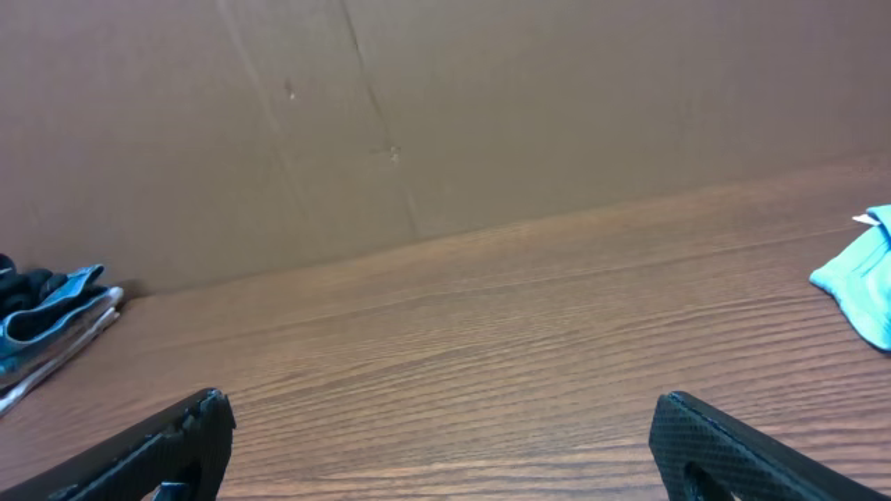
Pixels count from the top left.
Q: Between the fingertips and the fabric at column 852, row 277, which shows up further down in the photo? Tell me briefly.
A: The fingertips are further down in the photo.
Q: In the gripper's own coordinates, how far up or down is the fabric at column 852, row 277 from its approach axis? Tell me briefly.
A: Shift 9.6 centimetres down.
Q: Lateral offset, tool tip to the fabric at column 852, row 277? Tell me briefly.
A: From here, 32.2 centimetres to the right.
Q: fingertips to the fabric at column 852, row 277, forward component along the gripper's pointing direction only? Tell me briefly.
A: Close to 24.2 centimetres.
